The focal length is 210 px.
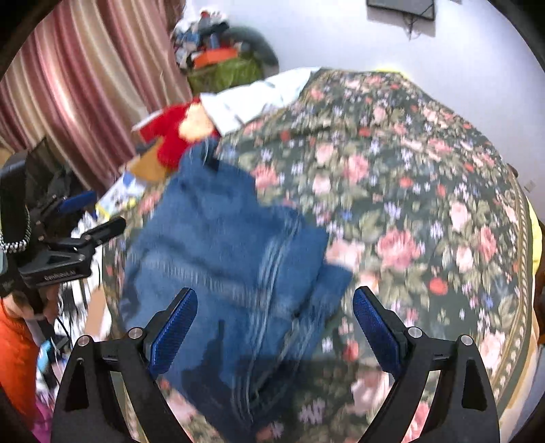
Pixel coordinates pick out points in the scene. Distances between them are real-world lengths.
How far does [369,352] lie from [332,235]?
172mm

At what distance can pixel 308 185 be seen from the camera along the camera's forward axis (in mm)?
355

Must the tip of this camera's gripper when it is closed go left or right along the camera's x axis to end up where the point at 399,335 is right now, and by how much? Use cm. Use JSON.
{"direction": "right", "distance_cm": 4.9}

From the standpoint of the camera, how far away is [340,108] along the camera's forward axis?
0.452m

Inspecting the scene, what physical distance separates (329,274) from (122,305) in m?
0.235

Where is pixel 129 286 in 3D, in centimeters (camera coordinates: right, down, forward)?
(-16.8, 6.6, 19.4)

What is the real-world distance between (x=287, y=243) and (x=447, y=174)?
0.296 metres

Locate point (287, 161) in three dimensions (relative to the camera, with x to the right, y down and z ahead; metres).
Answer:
(0.025, -0.131, 0.388)

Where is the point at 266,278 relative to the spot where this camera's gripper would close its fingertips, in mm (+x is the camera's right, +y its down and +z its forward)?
(-8, 5, 47)

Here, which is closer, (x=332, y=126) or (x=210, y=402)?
(x=210, y=402)

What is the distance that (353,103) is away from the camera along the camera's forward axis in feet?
1.467

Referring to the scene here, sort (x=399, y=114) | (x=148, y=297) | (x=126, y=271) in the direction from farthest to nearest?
(x=399, y=114), (x=126, y=271), (x=148, y=297)

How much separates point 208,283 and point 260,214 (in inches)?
3.55

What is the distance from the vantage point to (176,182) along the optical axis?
25.3 centimetres

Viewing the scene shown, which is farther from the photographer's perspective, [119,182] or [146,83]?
[146,83]

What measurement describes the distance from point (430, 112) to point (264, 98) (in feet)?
1.645

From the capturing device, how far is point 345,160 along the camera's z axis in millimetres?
338

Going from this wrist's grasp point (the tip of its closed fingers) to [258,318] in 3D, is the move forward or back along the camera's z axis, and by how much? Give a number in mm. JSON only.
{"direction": "forward", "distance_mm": 30}

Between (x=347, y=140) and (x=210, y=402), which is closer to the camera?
(x=210, y=402)

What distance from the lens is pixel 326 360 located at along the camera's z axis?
0.169m

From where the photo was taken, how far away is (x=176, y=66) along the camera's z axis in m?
1.136

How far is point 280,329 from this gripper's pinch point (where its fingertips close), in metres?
0.050

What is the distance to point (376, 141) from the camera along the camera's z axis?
12.94 inches

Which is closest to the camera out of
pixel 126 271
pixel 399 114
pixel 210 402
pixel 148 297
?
pixel 210 402

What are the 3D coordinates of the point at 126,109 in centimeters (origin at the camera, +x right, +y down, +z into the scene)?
(-108.8, -88.4, 105.6)

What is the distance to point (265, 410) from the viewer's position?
13.3 centimetres

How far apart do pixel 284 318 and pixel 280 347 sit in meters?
0.025
